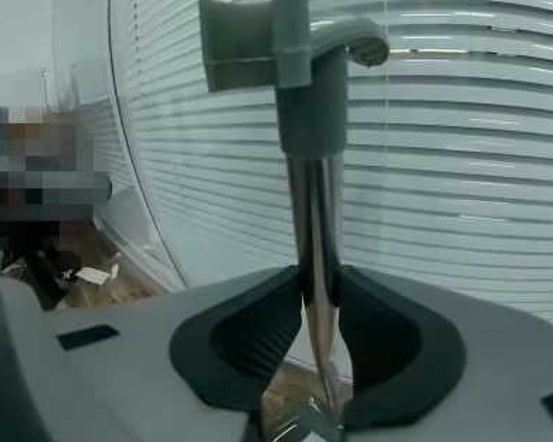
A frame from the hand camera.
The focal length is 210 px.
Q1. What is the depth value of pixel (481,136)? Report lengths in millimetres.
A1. Approx. 129 mm.

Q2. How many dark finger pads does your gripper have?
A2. Two

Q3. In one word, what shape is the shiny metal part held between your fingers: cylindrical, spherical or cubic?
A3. Cylindrical

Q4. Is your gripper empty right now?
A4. No, your gripper is holding a tool with a shiny metal shaft between its fingers.

